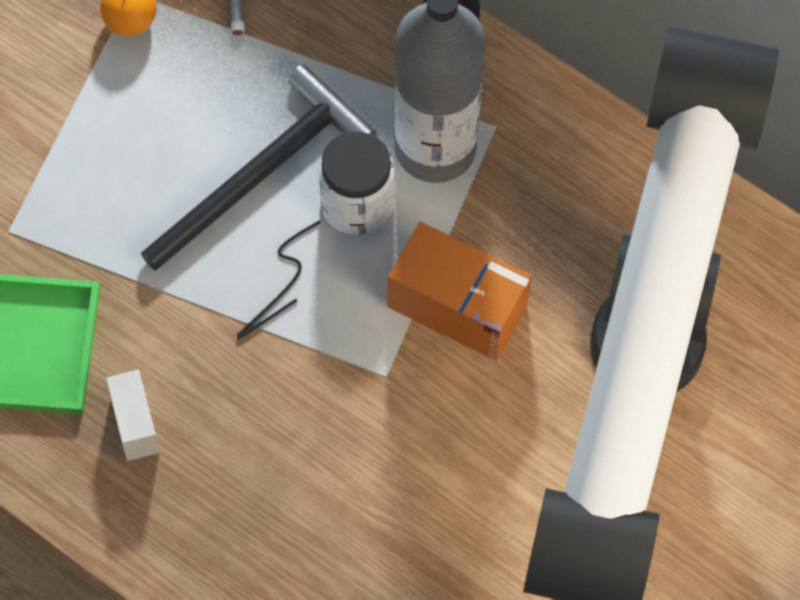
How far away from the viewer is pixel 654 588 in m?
2.479

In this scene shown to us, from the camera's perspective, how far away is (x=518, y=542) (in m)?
2.497

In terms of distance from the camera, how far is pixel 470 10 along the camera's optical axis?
2558 mm

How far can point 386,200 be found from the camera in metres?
2.579

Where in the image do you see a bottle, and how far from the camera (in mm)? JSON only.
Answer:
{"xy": [438, 90], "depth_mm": 2458}

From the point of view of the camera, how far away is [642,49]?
9.862ft

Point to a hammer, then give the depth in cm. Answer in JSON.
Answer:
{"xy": [261, 163], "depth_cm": 263.0}

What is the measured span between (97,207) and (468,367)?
0.430 m

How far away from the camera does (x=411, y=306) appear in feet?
8.390

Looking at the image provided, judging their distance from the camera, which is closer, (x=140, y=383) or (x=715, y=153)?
(x=715, y=153)

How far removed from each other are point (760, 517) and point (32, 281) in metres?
0.785

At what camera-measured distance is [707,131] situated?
83.38 inches

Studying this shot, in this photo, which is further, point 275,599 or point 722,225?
point 722,225

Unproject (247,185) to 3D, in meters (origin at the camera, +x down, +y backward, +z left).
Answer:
(-0.121, -2.625, 0.161)

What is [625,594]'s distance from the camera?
6.713 feet

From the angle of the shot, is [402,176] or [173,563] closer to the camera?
[173,563]

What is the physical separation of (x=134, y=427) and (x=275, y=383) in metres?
0.163

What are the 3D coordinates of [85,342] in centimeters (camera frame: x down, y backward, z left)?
(4.4, -256.1, 32.3)

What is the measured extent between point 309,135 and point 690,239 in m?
0.657
